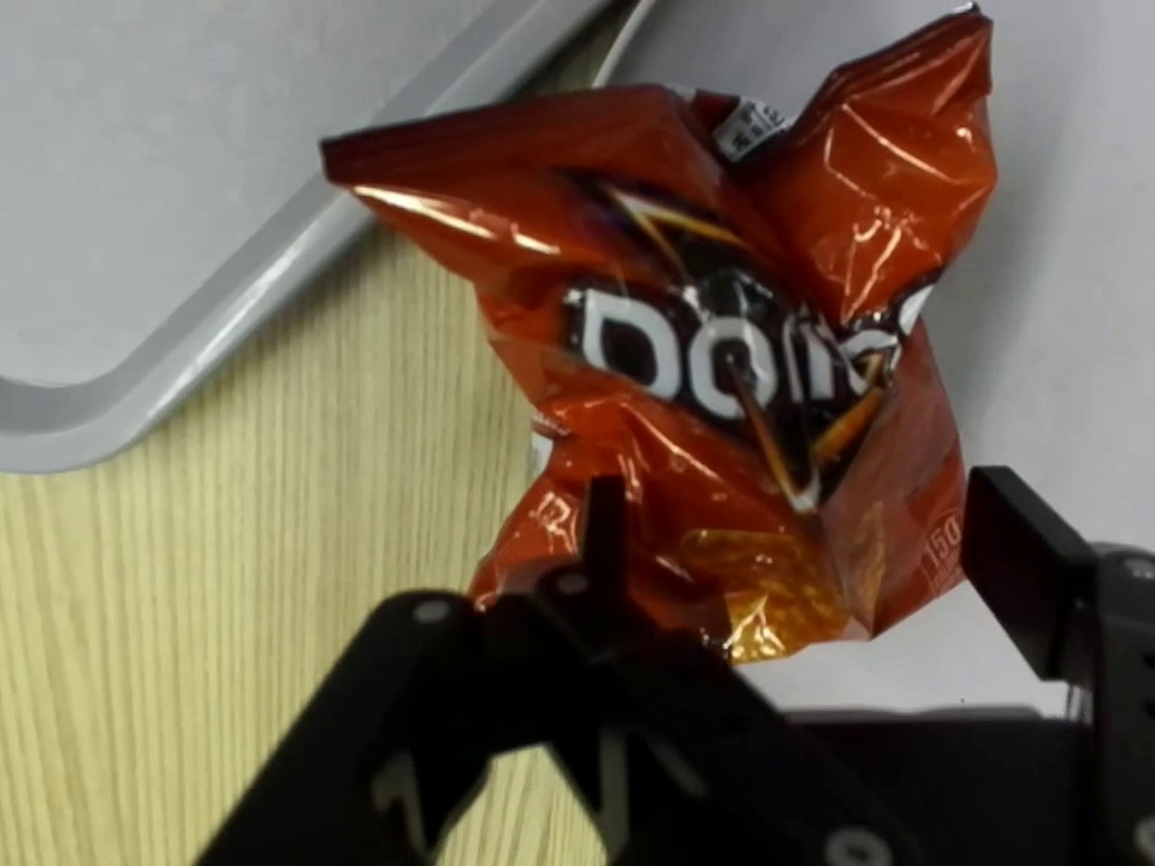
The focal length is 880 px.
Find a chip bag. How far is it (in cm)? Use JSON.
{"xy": [703, 244], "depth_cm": 13.5}
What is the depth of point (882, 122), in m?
0.151
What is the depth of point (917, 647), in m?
0.236
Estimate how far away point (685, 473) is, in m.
0.150
